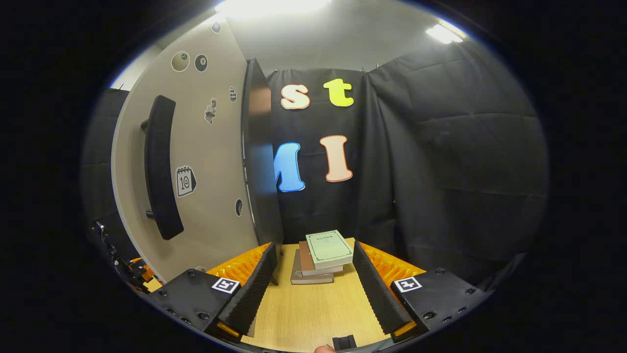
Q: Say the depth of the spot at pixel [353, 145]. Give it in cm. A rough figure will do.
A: ~89 centimetres.
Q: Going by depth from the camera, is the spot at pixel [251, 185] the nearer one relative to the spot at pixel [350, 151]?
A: Yes.
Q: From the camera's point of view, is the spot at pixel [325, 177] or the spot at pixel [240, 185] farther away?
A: The spot at pixel [325, 177].
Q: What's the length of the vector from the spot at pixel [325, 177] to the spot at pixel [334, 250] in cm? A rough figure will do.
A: ~46 centimetres.
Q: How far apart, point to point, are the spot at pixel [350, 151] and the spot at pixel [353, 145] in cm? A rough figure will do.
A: ~4 centimetres.
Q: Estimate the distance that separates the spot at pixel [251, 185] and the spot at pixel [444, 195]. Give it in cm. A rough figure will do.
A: ~77 centimetres.
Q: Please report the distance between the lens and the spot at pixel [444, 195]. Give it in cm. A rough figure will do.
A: ~53 centimetres.
